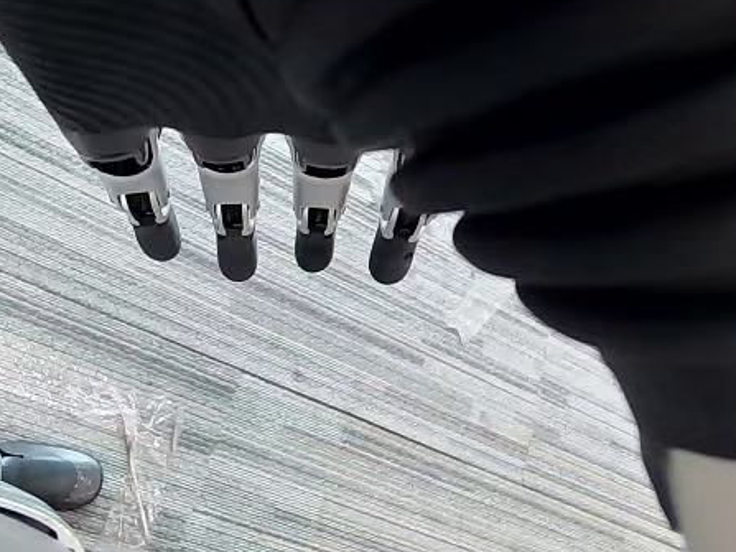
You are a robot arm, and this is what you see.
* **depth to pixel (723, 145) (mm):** 54
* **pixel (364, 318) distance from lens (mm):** 674
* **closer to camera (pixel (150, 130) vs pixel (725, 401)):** pixel (725, 401)
